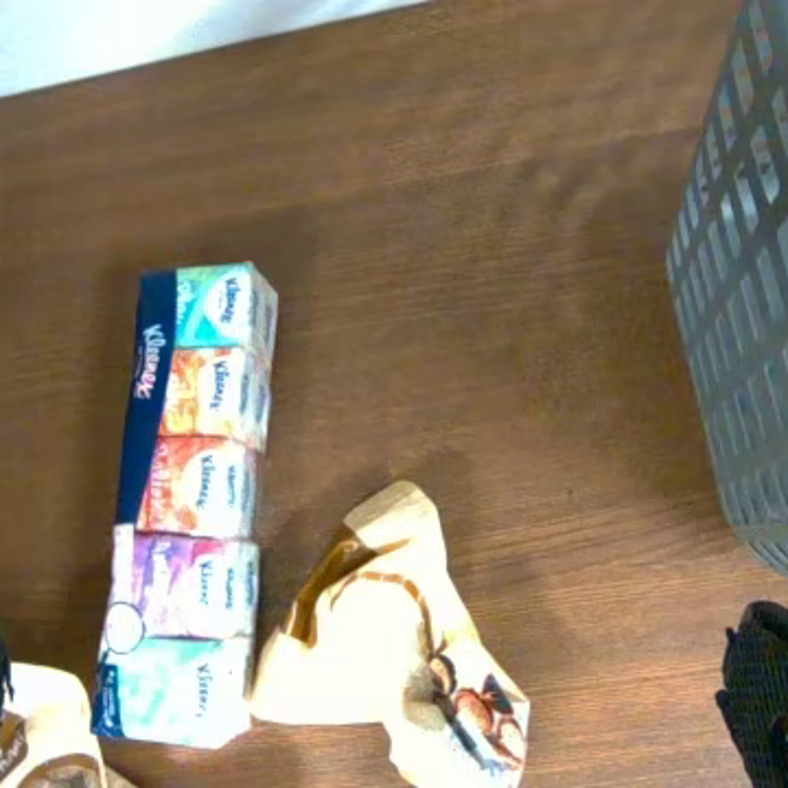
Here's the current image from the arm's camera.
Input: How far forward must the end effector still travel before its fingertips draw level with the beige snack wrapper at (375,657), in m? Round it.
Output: About 0.21 metres
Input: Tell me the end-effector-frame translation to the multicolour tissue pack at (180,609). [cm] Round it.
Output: Left by 11 centimetres, down by 20 centimetres and forward by 22 centimetres
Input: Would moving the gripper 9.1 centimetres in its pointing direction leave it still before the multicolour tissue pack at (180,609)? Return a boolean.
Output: True
